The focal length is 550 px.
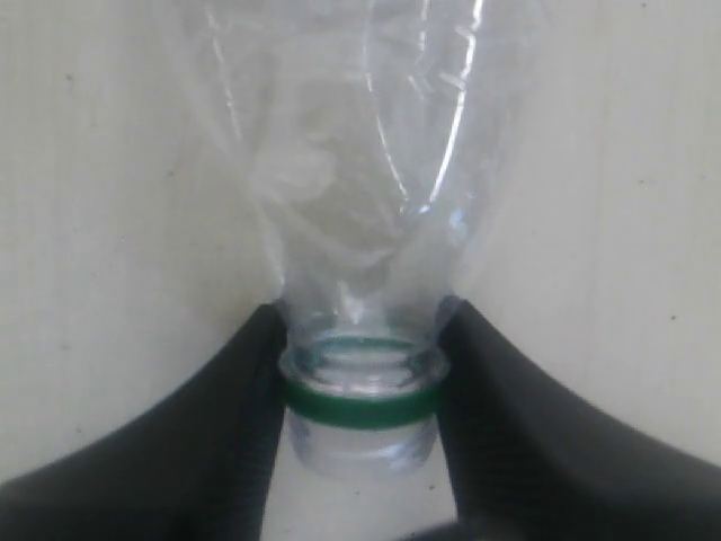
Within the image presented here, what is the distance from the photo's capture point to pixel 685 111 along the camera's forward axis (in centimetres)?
13.3

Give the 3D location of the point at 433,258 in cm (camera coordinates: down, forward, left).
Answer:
(0.3, 13.8, -1.9)

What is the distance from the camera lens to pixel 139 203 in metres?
0.13

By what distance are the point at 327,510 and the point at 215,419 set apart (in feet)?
0.24

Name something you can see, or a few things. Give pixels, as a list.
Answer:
- green ring (361, 406)

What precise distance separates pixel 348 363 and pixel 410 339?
0.059 feet

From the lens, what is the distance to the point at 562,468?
6.5cm

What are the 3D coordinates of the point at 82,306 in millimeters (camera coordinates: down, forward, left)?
(15, 135, 67)

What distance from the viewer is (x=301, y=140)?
0.13m

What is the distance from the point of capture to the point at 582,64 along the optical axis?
0.431 ft

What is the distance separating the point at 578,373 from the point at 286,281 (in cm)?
7.6

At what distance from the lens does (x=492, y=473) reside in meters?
0.09

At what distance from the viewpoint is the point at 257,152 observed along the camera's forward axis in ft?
0.44

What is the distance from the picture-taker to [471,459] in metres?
0.10

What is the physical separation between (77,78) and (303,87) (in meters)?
0.05
